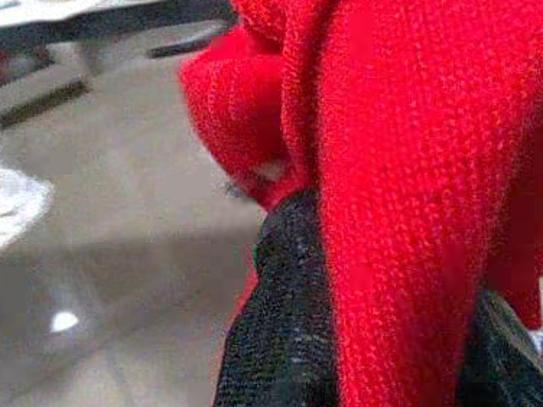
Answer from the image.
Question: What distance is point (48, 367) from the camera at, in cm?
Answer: 98.8 cm

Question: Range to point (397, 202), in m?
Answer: 0.054 m

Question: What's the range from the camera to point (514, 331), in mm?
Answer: 65 mm

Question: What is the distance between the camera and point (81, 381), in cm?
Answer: 96.1 cm

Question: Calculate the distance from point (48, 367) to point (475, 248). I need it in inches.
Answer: 41.0 in

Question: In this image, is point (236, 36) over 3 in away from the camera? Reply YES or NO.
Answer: YES

